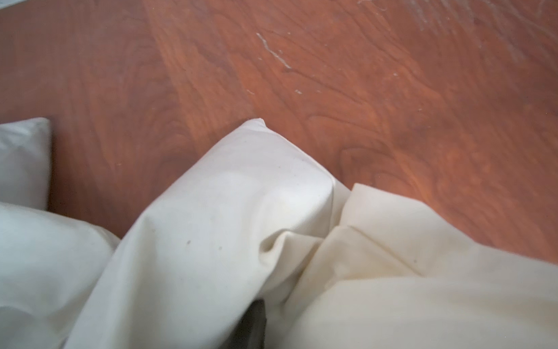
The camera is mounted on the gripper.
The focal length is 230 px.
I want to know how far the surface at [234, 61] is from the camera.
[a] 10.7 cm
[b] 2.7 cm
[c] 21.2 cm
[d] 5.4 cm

c

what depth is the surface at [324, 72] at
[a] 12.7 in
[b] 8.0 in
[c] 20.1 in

b

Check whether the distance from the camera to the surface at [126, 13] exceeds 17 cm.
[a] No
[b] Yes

b

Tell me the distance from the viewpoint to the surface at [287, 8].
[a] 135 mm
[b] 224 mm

b

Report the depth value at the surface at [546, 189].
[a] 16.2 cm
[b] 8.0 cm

a

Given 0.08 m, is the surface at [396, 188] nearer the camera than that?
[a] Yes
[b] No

b

